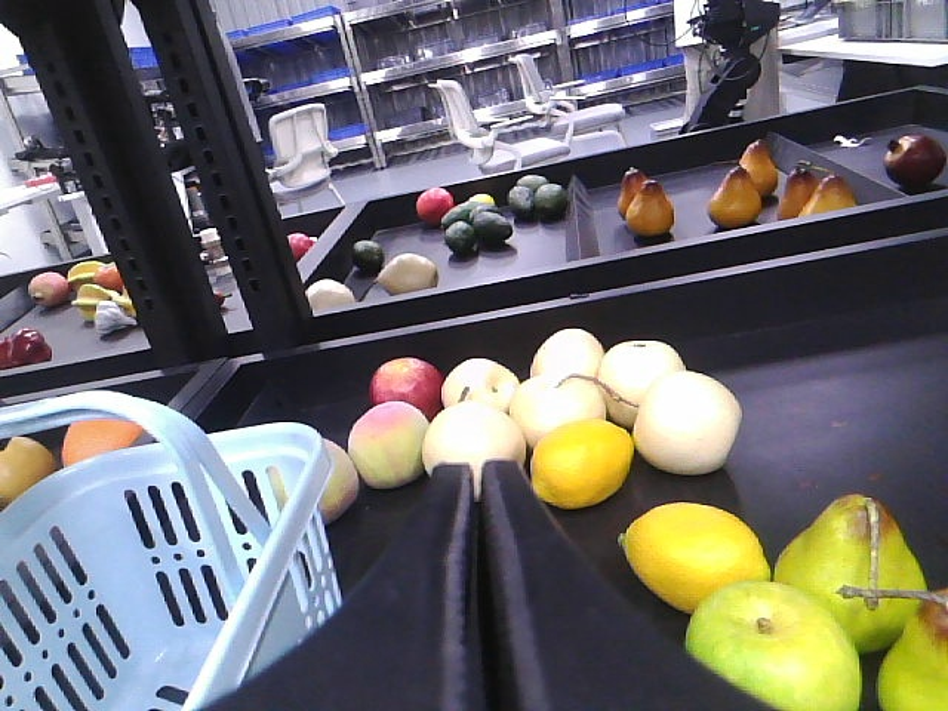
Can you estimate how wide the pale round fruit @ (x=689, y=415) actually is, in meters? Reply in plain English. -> Around 0.073 metres across.
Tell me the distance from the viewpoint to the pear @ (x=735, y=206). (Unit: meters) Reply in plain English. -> The camera is 1.097 metres from the pear @ (x=735, y=206).
